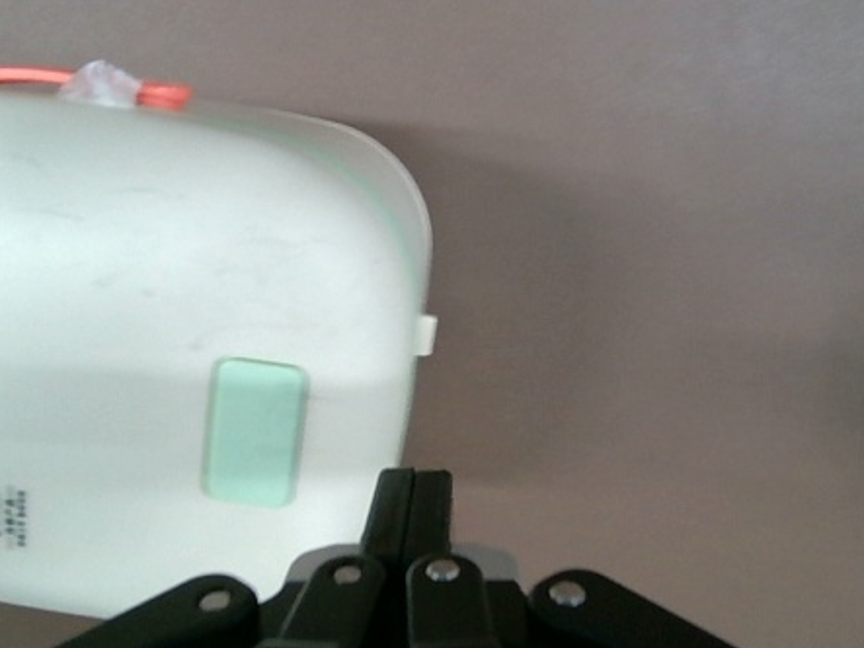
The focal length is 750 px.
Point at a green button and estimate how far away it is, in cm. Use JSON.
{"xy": [258, 434], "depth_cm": 20.9}
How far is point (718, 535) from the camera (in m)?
0.414
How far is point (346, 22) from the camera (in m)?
0.368
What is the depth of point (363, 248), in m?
0.209
